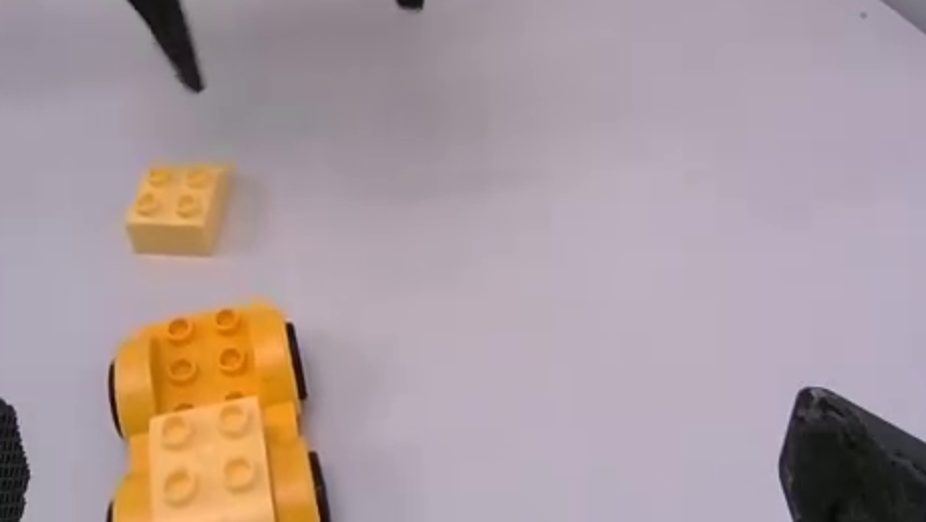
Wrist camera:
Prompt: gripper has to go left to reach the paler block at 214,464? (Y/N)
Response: Y

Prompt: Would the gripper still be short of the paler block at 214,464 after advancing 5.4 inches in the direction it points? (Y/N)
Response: N

